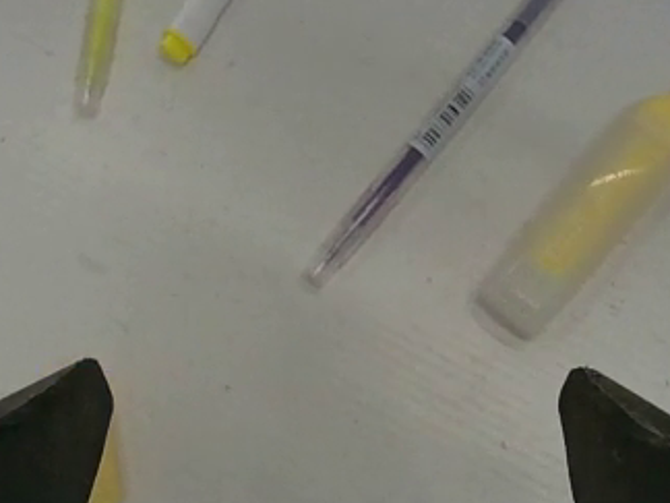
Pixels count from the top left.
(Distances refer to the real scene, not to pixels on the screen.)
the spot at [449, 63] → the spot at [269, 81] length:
0.061 meters
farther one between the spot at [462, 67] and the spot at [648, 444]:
The spot at [462, 67]
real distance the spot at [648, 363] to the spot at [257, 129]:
0.147 meters
